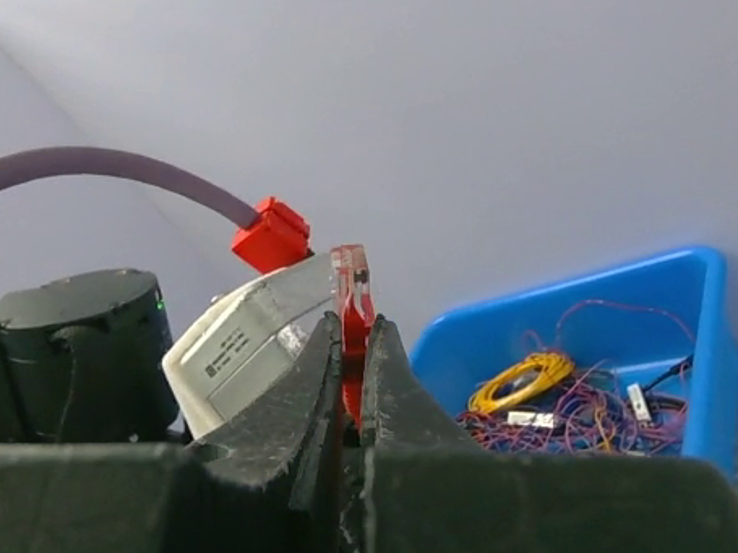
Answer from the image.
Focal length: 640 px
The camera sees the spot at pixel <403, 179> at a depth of 747 mm.
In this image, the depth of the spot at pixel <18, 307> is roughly 231 mm.
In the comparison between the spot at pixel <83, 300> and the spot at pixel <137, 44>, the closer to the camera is the spot at pixel <83, 300>.
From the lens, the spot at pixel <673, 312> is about 666 mm away.
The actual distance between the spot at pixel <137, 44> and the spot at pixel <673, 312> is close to 708 mm.
